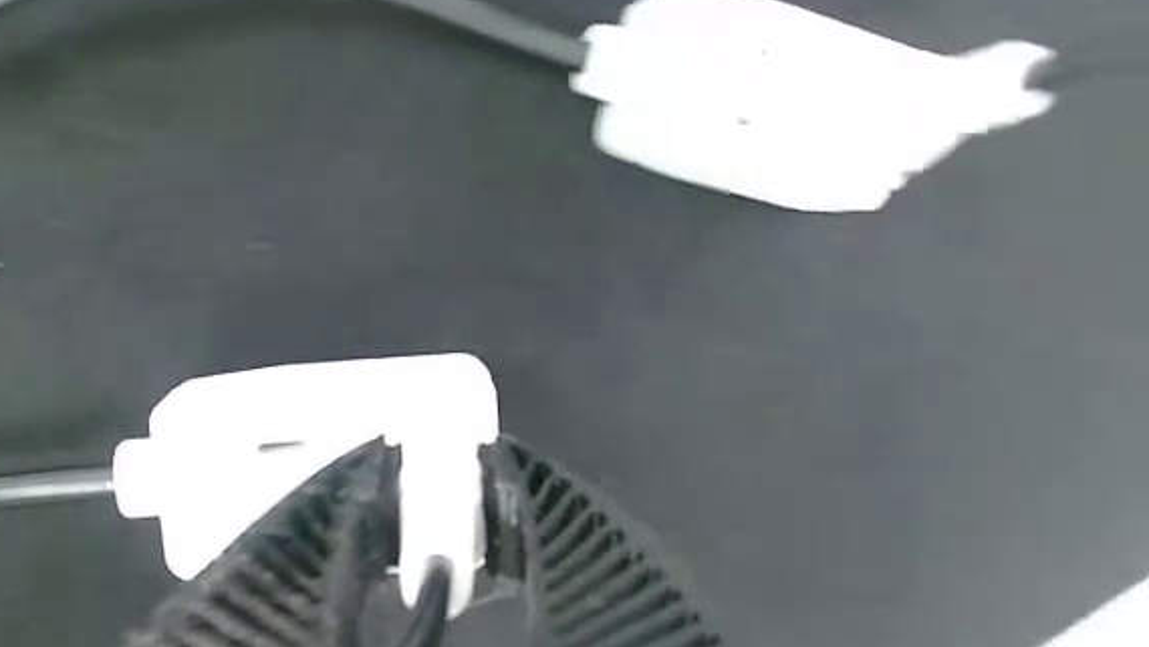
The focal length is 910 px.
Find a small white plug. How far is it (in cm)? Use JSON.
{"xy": [756, 97], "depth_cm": 17.0}
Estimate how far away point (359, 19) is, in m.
0.155
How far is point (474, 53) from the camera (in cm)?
16.4
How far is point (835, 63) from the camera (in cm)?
16.9
